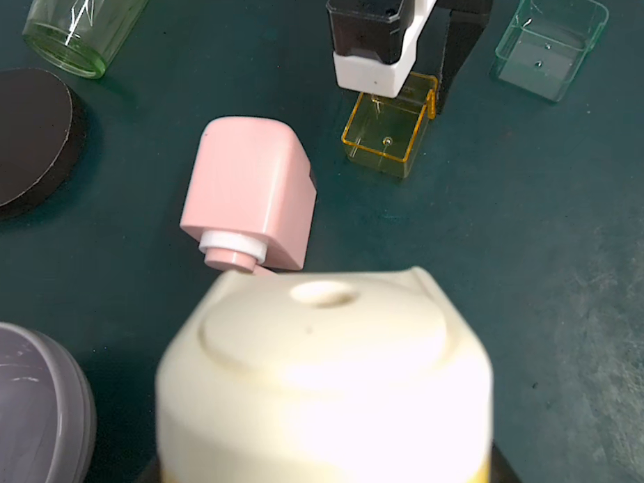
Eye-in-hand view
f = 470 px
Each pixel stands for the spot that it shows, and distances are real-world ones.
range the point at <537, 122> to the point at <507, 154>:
0.030 metres
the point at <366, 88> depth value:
0.208 metres
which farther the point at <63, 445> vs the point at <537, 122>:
the point at <537, 122>
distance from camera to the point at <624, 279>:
0.265 metres
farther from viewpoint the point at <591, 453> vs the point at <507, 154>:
the point at <507, 154>
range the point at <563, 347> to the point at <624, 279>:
0.052 metres
